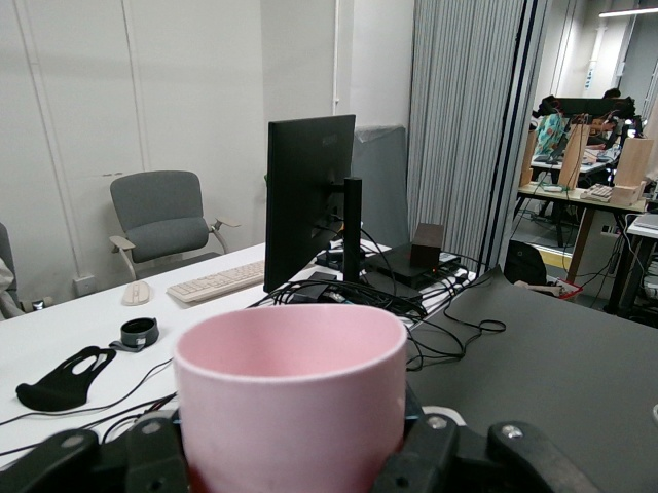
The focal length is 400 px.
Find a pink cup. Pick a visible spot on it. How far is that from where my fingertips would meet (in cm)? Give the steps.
Where the fingertips would meet: pixel (307, 401), depth ≈ 16.4 cm
Pink cup: pixel (291, 390), depth ≈ 9.1 cm
Forward = object depth - fingertip depth = 9.1 - 16.4 = -7.3 cm
Right of the fingertips ≈ 0.1 cm
Down from the fingertips ≈ -3.0 cm
Total distance = sqrt(forward^2 + right^2 + down^2) = sqrt((-7.3)^2 + 0.1^2 + (-3.0)^2) = 7.9 cm
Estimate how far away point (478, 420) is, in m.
0.663
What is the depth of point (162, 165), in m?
2.183
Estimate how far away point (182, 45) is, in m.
2.093
